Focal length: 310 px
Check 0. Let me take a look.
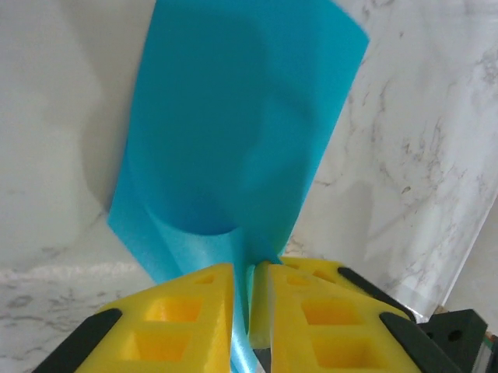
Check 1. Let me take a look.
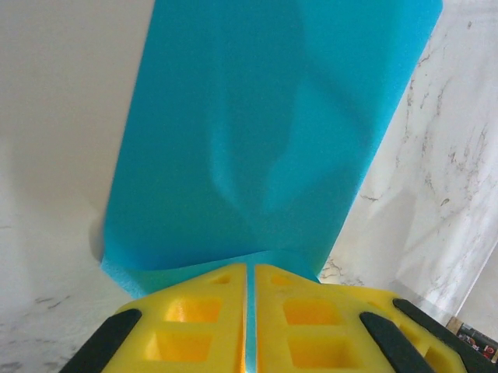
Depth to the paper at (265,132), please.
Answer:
9 centimetres
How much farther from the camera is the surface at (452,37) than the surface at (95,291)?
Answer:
7 centimetres
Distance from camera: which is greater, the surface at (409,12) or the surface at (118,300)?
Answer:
the surface at (409,12)
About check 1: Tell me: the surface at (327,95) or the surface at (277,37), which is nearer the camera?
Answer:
the surface at (277,37)
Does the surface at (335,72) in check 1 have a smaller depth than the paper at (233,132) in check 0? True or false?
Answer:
true
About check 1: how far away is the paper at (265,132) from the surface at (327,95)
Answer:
3 centimetres
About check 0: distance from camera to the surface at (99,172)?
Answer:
9 centimetres
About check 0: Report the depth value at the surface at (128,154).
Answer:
9 centimetres
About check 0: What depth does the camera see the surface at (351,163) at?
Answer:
18 centimetres
